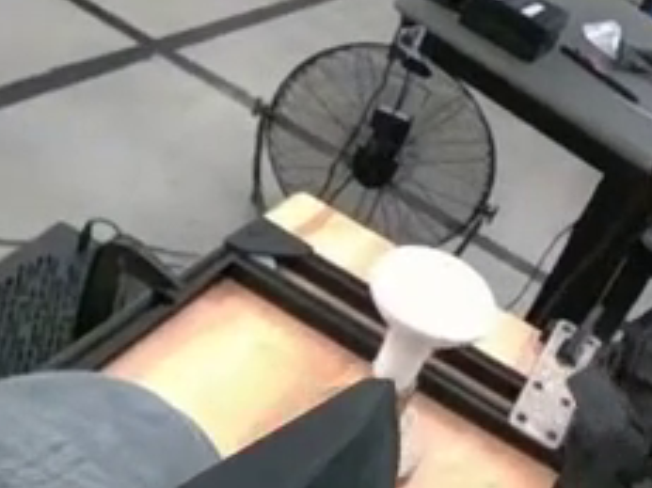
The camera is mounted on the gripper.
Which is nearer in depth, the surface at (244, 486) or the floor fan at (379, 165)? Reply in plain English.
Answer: Between the surface at (244, 486) and the floor fan at (379, 165), the one that comes first in depth is the surface at (244, 486).
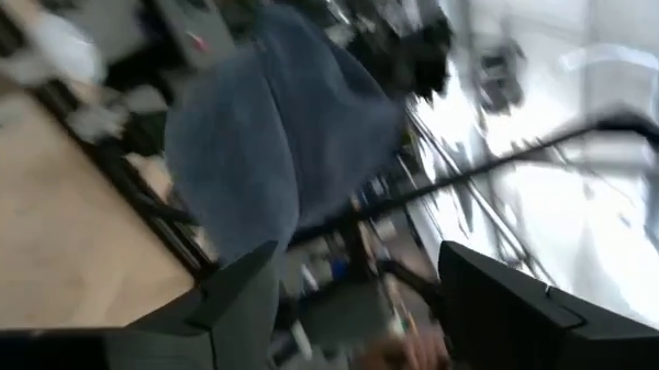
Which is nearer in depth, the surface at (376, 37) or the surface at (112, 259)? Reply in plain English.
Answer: Between the surface at (376, 37) and the surface at (112, 259), the one that comes first in depth is the surface at (376, 37).
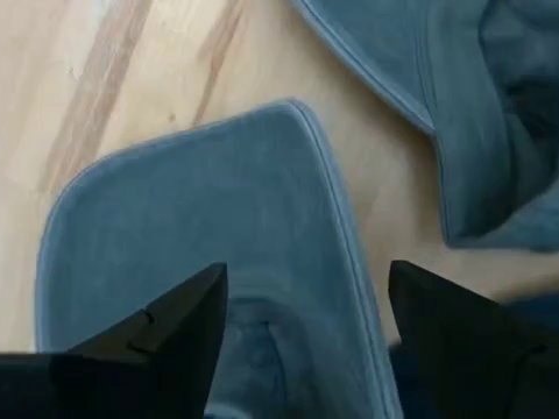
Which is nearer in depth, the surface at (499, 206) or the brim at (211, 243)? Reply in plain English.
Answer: Between the surface at (499, 206) and the brim at (211, 243), the one that comes first in depth is the surface at (499, 206).
